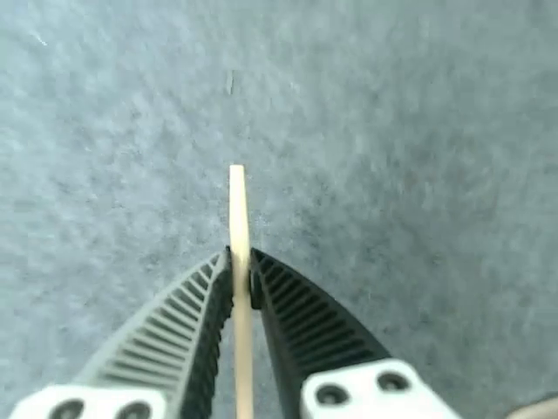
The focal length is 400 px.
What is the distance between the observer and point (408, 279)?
0.185 metres

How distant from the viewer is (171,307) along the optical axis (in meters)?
0.100

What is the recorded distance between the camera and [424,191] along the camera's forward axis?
187 millimetres

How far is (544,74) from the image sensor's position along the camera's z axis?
0.639 ft

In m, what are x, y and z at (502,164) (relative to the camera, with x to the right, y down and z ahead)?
(0.112, -0.021, 0.192)

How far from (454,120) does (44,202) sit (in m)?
0.190

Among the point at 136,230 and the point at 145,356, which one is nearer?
the point at 145,356

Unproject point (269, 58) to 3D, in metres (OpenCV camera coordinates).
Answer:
(-0.001, -0.068, 0.179)

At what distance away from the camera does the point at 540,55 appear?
19.4cm

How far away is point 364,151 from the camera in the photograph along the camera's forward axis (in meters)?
0.184

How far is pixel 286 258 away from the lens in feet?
0.594

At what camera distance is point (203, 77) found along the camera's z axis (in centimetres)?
17.7

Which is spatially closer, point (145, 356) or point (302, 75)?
point (145, 356)

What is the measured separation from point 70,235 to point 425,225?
0.524 feet

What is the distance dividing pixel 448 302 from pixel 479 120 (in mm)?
88

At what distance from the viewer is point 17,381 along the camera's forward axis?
0.175 m

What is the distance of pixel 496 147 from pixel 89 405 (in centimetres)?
19.7

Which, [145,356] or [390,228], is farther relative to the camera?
[390,228]

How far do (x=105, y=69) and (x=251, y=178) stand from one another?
8.0 cm

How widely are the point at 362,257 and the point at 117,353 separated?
0.403 feet

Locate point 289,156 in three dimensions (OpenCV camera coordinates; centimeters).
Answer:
(0.8, -2.4, 17.9)
